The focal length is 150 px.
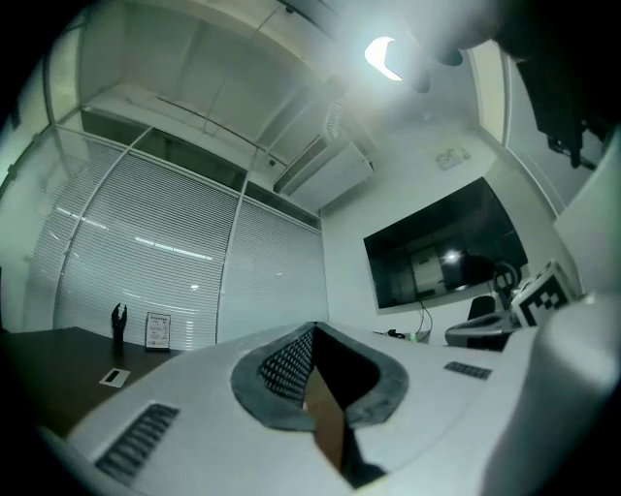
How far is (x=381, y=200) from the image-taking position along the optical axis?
1.737m

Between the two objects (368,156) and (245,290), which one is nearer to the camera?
(245,290)

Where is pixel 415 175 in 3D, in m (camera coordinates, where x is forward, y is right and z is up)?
(1.470, 1.253, 0.896)

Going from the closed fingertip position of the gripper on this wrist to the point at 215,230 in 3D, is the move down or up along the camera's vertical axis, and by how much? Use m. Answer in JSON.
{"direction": "up", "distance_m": 0.222}

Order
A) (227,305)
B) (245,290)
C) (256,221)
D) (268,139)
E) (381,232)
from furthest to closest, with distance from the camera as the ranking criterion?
1. (268,139)
2. (256,221)
3. (381,232)
4. (245,290)
5. (227,305)

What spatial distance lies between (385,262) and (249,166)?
1.977 m

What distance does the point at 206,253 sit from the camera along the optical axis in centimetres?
105.4

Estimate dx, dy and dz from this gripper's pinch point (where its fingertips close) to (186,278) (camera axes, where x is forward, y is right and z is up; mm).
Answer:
(778, -956, -170)

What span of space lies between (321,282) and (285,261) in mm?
600

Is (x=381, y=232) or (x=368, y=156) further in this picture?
(x=368, y=156)

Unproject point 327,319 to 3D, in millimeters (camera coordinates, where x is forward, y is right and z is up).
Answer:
(1768, 182, -906)

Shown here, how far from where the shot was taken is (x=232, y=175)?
146.8cm

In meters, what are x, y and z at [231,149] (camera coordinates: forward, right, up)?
(1.534, -1.055, 1.284)

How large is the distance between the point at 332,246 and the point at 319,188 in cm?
83.7

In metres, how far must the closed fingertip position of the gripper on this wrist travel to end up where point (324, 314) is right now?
1.834

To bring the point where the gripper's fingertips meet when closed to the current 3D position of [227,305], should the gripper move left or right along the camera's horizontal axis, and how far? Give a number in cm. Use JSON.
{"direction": "left", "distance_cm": 70.4}

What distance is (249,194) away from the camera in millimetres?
1579

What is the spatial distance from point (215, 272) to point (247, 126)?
202.8 cm

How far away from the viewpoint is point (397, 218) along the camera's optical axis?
5.002ft

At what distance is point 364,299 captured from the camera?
1.515 meters

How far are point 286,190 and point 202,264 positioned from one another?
1439 millimetres

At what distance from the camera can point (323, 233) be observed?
7.534ft

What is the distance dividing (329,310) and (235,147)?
8.174 ft

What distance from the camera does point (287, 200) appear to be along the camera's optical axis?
2.001m

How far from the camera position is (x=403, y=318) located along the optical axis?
116.1cm

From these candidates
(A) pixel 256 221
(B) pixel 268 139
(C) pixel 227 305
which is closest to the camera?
(C) pixel 227 305

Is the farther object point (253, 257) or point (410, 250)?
point (253, 257)
